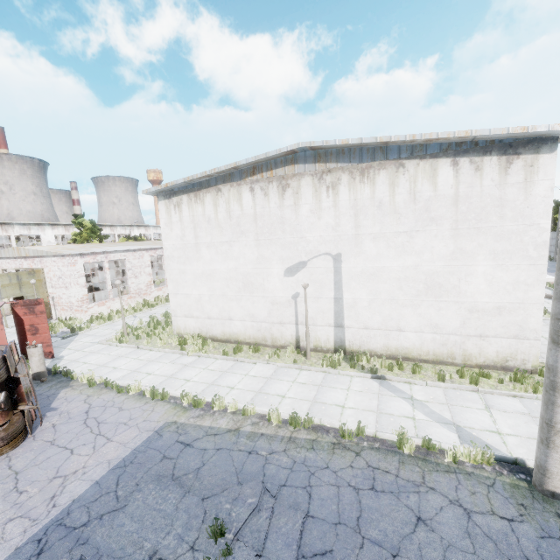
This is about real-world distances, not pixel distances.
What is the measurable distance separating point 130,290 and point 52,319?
5803 millimetres

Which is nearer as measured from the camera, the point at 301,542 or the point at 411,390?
the point at 301,542

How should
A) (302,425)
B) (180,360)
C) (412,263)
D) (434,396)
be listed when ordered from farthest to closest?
(180,360) > (412,263) > (434,396) > (302,425)

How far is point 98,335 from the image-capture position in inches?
680

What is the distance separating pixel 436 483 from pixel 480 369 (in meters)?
6.31

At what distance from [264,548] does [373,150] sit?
11.9 metres

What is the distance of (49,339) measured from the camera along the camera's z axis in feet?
44.9

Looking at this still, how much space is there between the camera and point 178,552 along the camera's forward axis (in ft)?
16.2

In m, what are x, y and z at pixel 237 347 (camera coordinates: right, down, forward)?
(-2.01, 3.22, 13.29)

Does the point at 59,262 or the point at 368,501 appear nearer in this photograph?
the point at 368,501

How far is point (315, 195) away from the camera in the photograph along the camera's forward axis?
11.8 m

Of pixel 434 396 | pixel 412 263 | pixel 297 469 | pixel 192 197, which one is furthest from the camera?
pixel 192 197

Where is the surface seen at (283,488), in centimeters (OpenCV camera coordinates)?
(9, 451, 605)

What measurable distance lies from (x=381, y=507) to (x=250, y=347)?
361 inches

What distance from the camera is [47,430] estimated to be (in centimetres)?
848

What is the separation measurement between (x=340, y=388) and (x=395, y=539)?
4.92 meters

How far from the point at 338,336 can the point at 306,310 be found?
198cm

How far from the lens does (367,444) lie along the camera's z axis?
718cm

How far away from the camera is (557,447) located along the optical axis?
5309 mm

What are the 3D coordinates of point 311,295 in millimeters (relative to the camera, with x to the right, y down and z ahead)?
(1397, 689, 12594)

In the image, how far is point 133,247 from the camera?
85.8 ft

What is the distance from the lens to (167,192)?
1455cm

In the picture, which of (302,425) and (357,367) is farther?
(357,367)
